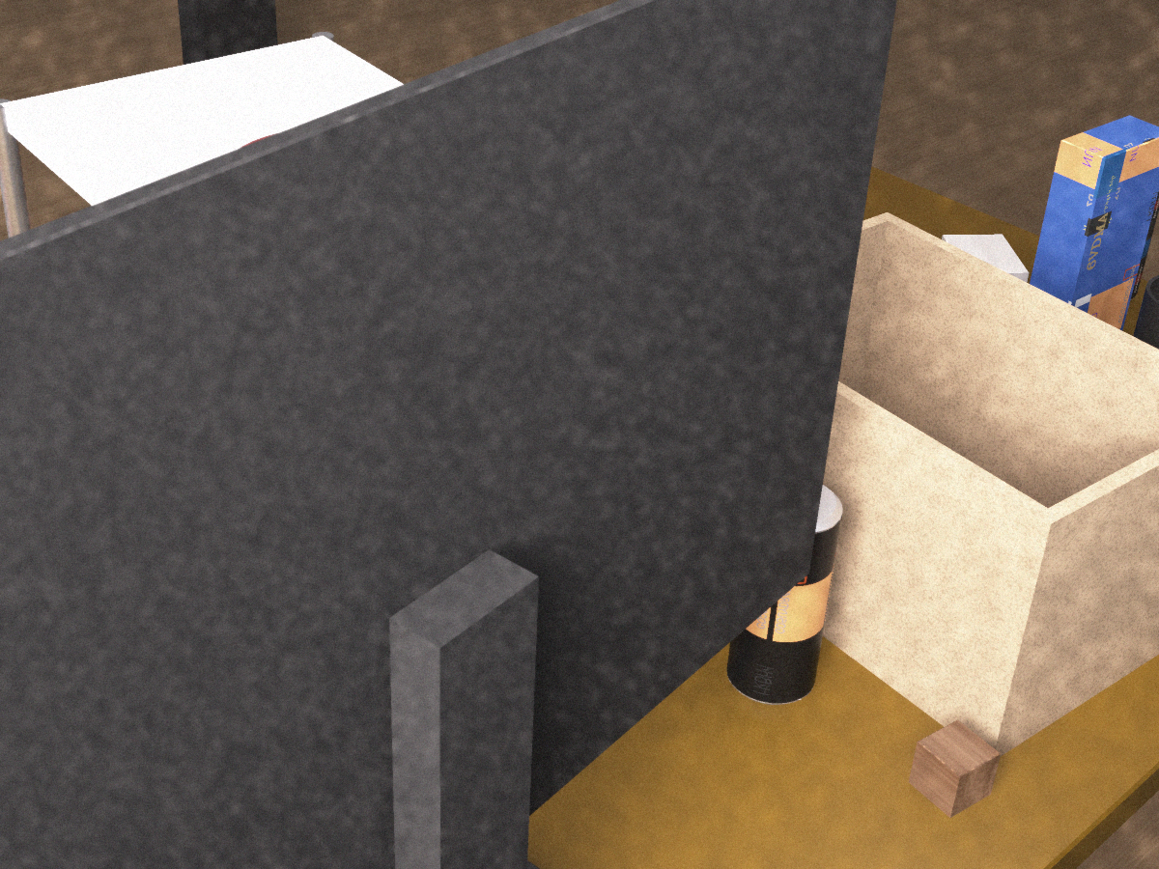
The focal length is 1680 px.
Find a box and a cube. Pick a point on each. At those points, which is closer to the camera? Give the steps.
Box: at (1099, 217), depth: about 125.2 cm
Cube: at (954, 768), depth: about 91.0 cm
Depths: 91.0 < 125.2
Answer: cube
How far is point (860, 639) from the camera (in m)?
1.019
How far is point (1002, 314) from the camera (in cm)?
109.9
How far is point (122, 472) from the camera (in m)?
0.478
